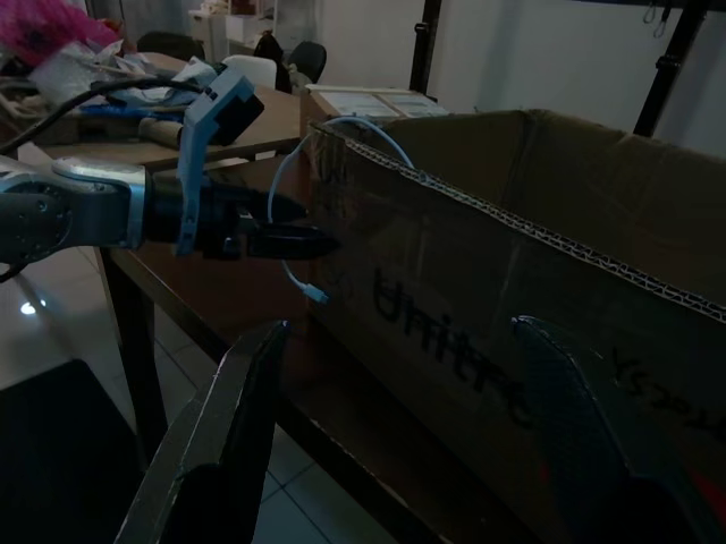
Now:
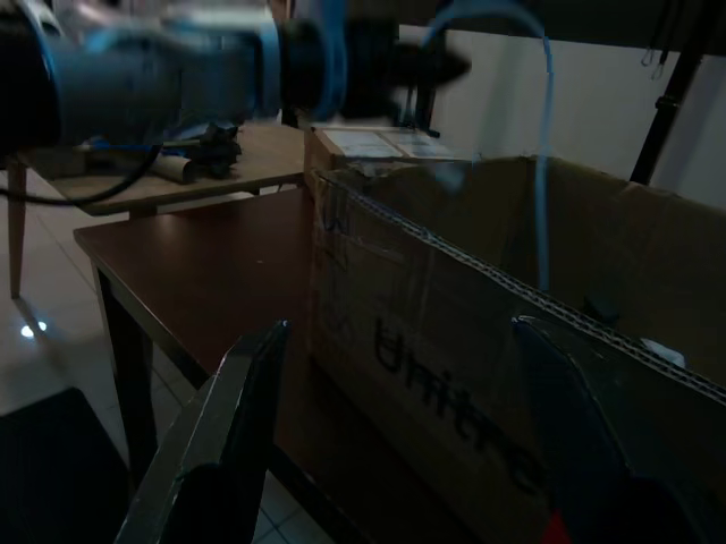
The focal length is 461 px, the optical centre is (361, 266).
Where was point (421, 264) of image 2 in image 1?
[419, 208]
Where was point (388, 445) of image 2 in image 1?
[389, 395]
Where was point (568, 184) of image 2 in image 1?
[567, 138]
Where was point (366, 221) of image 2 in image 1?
[364, 169]
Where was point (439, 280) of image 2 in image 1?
[437, 223]
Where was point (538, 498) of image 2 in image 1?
[535, 431]
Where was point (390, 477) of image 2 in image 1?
[392, 424]
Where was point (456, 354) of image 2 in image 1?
[455, 296]
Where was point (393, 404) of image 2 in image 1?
[393, 352]
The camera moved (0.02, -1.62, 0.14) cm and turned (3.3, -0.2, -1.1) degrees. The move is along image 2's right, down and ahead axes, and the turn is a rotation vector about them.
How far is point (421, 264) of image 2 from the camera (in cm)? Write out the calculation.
Match in image 1: (419, 208)
Lens distortion: small
With the camera's turn undone = (419, 208) rotated by (-3.3, 0.2, 1.1) degrees = (421, 236)
Shift in y = 236 - 264 = -28 px
Pixels from centre = 236 - 266 = -30 px
Depth = (focal length * move down - pixels from centre * move ahead) / shift = (461 * (-1.62) - (-30) * 0.14) / (-28) = (-746.82 - (-4.2)) / (-28) = -742.62 / (-28) = 26.5 cm
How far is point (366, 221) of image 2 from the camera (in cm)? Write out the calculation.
Match in image 1: (364, 169)
Lens distortion: small
With the camera's turn undone = (364, 169) rotated by (-3.3, 0.2, 1.1) degrees = (367, 197)
Shift in y = 197 - 221 = -24 px
Pixels from centre = 197 - 266 = -69 px
Depth = (focal length * move down - pixels from centre * move ahead) / shift = (461 * (-1.62) - (-69) * 0.14) / (-24) = (-746.82 - (-9.66)) / (-24) = -737.16 / (-24) = 30.7 cm
